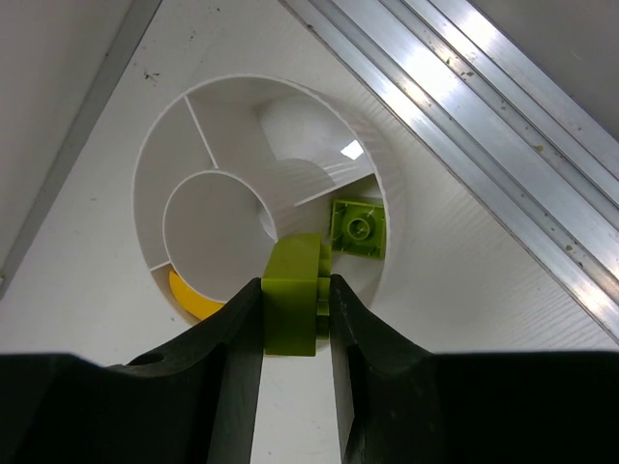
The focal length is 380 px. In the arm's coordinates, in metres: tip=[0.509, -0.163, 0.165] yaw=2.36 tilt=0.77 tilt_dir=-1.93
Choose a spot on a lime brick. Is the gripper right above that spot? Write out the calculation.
Lime brick: pixel (292, 266)
Going straight down, the gripper lands at: (298, 284)
Gap right in the picture ≈ 0.001 m
Gap up in the picture ≈ 0.009 m
Picture right, in the arm's axes = (cos(yaw), sin(yaw)) = (cos(2.36), sin(2.36)) = (-0.710, 0.704)
Picture up, in the arm's axes = (-sin(yaw), cos(yaw)) = (-0.704, -0.710)
Move = gap right × picture right + gap up × picture up = 0.001 × (-0.710, 0.704) + 0.009 × (-0.704, -0.710) = (-0.007, -0.006) m
New position = tip + move = (0.509, -0.163) + (-0.007, -0.006) = (0.502, -0.169) m
Length of the move = √((-0.007)² + (-0.006)²) = 0.009 m
Lined up (within 0.02 m)? 0.009 < 0.02, so yes
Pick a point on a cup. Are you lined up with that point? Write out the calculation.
Cup: pixel (223, 107)
Going straight down, the gripper lands at: (298, 284)
Gap right in the picture ≈ -0.063 m
Gap up in the picture ≈ 0.077 m
Picture right, in the arm's axes = (cos(yaw), sin(yaw)) = (cos(2.36), sin(2.36)) = (-0.710, 0.704)
Picture up, in the arm's axes = (-sin(yaw), cos(yaw)) = (-0.704, -0.710)
Move = gap right × picture right + gap up × picture up = -0.063 × (-0.710, 0.704) + 0.077 × (-0.704, -0.710) = (-0.009, -0.099) m
New position = tip + move = (0.509, -0.163) + (-0.009, -0.099) = (0.500, -0.262) m
Length of the move = √((-0.009)² + (-0.099)²) = 0.099 m
Lined up (within 0.02 m)? 0.099 ≥ 0.02, so no
